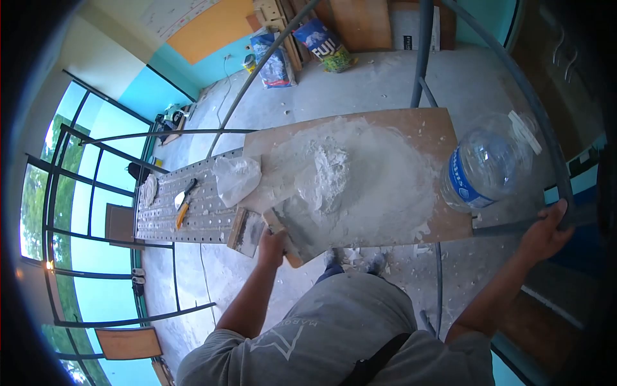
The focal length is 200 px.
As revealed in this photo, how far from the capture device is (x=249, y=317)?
1.242 feet

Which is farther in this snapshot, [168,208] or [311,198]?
[168,208]

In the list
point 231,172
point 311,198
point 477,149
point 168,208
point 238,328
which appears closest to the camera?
point 477,149

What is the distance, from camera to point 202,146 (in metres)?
2.00

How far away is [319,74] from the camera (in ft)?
5.75

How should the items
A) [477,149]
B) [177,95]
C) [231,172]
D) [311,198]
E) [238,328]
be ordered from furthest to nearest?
[177,95]
[231,172]
[311,198]
[238,328]
[477,149]

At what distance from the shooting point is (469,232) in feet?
1.41

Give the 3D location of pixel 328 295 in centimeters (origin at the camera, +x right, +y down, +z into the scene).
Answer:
(3.1, 19.3, 34.2)

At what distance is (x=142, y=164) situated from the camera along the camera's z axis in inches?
41.13

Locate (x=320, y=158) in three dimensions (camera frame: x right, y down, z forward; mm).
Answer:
(25, -113, 601)

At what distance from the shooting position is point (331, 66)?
162.2 centimetres

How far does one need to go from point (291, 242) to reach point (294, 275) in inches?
39.79

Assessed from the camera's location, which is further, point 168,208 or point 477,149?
point 168,208

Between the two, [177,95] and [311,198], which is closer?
[311,198]

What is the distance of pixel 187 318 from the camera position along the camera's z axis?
5.341 feet

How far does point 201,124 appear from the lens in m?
2.13

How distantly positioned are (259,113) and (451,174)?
1.87m

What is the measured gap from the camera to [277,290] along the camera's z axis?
1.44 metres

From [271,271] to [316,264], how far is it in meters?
0.99

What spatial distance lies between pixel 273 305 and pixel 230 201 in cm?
119.4

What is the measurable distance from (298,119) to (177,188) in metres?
1.26

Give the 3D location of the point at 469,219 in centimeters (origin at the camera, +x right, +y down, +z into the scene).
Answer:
(45.5, 7.1, 43.3)

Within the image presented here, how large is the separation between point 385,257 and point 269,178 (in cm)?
100.3
